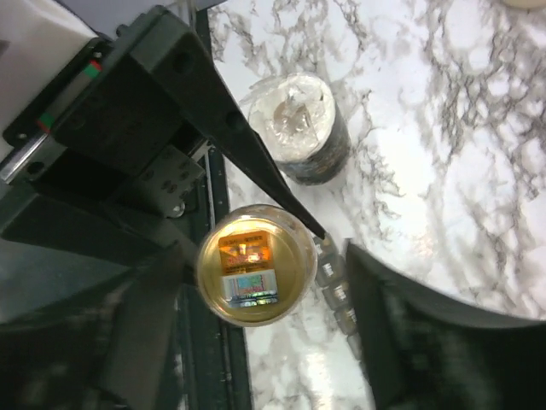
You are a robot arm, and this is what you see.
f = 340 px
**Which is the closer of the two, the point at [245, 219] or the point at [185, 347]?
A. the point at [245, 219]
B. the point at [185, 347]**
A. the point at [245, 219]

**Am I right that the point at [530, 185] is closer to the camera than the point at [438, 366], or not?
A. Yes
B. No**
B. No

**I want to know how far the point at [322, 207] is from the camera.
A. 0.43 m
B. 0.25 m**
A. 0.43 m

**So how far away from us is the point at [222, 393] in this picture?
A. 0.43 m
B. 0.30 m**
A. 0.43 m

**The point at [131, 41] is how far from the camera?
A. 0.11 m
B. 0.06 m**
A. 0.11 m

